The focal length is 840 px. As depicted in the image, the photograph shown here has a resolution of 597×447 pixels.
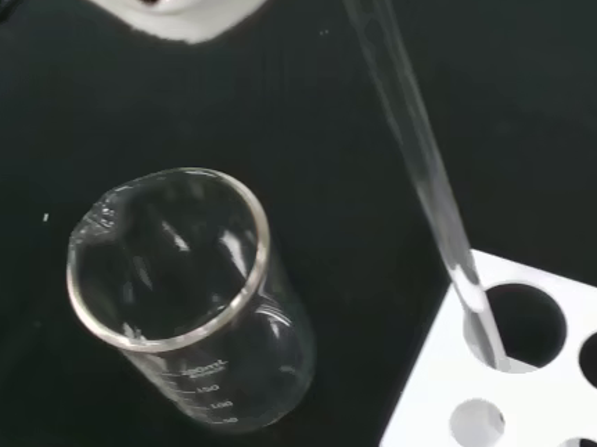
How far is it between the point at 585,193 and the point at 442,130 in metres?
0.07

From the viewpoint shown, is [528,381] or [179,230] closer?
[528,381]

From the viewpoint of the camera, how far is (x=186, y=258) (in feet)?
1.05

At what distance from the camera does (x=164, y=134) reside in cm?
43.5

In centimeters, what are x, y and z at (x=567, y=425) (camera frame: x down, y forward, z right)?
(5.6, 23.2, 7.4)

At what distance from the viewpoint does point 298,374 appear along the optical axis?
0.33 m

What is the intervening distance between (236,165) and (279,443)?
0.463 feet

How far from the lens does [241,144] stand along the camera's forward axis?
421mm

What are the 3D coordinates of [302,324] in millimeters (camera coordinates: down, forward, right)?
(40, 330, 2)

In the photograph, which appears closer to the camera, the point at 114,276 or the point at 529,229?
the point at 114,276

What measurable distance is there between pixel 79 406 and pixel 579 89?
26.7cm

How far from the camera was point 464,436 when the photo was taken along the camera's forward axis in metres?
0.24

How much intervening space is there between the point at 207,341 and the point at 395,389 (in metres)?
0.10

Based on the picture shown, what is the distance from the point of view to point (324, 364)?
351mm

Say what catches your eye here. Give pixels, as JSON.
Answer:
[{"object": "clear glass rod", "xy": [403, 116]}, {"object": "empty glass beaker", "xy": [195, 309]}]

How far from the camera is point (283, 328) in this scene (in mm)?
305

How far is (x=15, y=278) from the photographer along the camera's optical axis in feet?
1.34
